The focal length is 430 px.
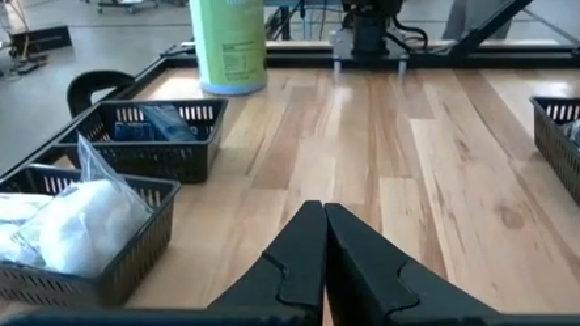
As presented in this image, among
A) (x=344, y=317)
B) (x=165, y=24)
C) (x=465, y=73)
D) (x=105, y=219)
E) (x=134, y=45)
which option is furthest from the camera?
(x=165, y=24)

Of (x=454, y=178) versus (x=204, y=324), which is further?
(x=454, y=178)

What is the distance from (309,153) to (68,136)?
0.25m

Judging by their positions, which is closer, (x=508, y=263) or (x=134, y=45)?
(x=508, y=263)

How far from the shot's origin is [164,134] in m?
0.43

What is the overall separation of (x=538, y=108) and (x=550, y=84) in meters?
0.24

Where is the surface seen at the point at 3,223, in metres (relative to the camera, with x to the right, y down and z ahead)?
(-0.187, 0.039, 0.272)

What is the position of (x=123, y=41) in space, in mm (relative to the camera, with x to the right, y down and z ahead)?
(-1747, -1280, 4392)

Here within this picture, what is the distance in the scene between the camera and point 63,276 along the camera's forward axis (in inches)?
10.02

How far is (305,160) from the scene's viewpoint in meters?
0.47

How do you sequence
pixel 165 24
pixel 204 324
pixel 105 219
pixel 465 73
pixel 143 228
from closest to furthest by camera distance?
1. pixel 204 324
2. pixel 105 219
3. pixel 143 228
4. pixel 465 73
5. pixel 165 24

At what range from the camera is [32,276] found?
0.27 metres

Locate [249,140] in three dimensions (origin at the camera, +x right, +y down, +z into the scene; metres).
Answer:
(-0.049, -0.027, 0.512)

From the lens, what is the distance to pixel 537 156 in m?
0.45

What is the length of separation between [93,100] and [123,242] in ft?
1.38

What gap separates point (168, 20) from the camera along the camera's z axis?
16.784 feet

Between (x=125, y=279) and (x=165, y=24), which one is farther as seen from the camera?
(x=165, y=24)

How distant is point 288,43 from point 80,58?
3726mm

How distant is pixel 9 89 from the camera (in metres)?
3.32

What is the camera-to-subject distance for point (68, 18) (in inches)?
200.80

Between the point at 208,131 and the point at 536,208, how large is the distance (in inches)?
13.36

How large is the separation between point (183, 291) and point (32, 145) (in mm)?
2580

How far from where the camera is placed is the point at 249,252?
343mm
